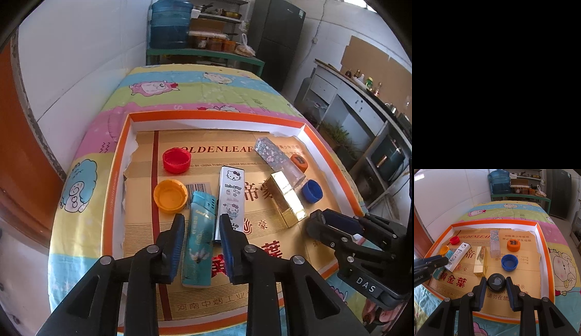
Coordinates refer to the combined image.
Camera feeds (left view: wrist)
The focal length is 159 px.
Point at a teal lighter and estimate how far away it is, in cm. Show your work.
Pixel: (199, 239)
Opposite edges: (187, 238), (213, 240)
Size in pixels = √((213 − 187)² + (240 − 238)²) = 26 px
Actual size ≈ 2.0 cm
Distance from the camera = focal length × actual size / size in pixels = 159 × 2.0 / 26 = 12.2 cm
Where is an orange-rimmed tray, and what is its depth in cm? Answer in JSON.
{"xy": [117, 165], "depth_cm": 13.8}
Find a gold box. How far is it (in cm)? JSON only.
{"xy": [284, 199], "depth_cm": 14.8}
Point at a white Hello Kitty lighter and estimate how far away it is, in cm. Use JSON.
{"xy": [230, 196], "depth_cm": 14.5}
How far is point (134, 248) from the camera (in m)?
0.12
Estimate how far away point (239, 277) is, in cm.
6.4
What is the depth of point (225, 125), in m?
0.23
